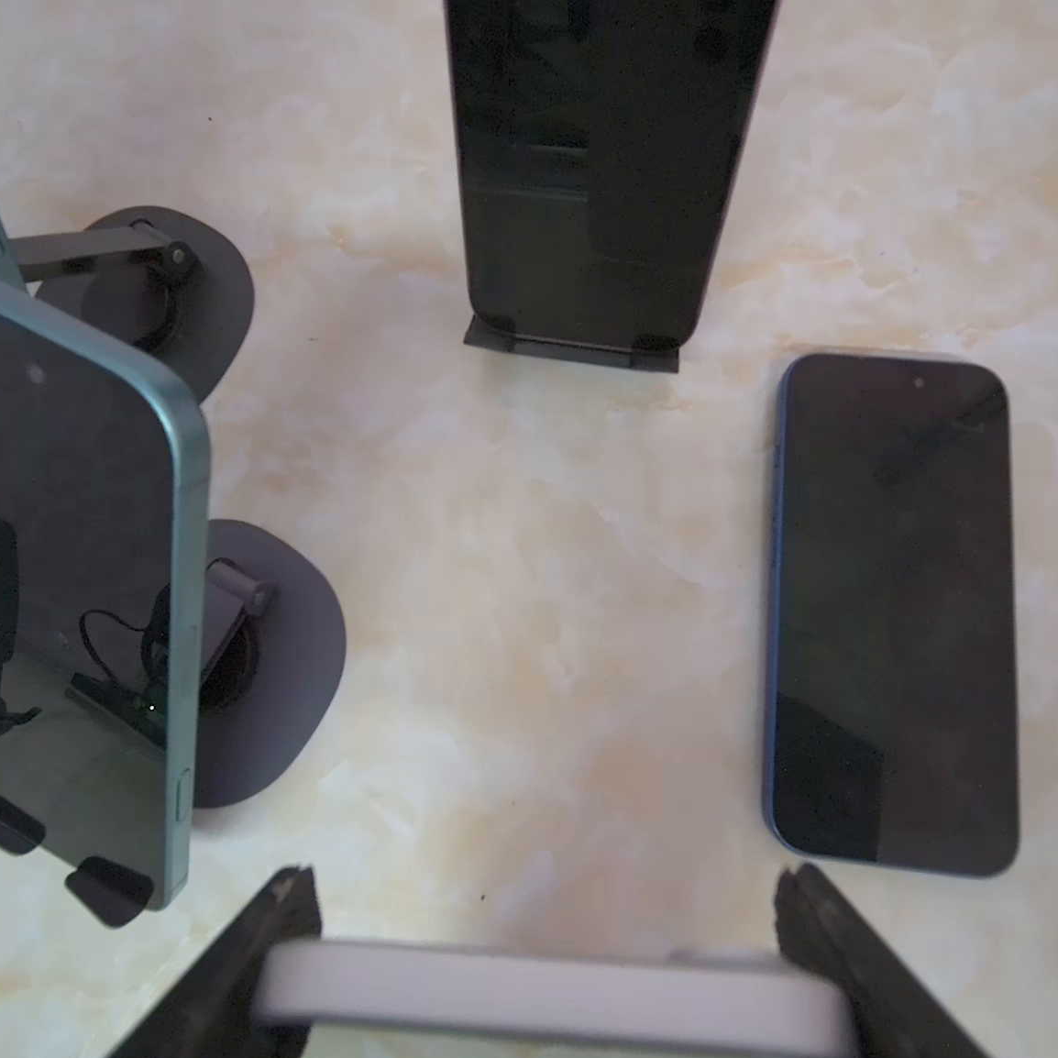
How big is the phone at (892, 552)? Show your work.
True size ≈ 14.7 cm
Endpoints: (892, 358), (892, 865)
Apparent size = 865 - 358 = 507 px
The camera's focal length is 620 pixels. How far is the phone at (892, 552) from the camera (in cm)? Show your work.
Distance from the camera = focal length × true size / apparent size = 620 × 14.7 / 507 = 18.0 cm
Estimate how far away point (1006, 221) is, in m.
0.22
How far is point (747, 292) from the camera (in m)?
0.22
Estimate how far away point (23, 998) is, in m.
0.19
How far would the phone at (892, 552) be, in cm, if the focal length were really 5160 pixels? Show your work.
Distance from the camera = focal length × true size / apparent size = 5160 × 14.7 / 507 = 149.6 cm
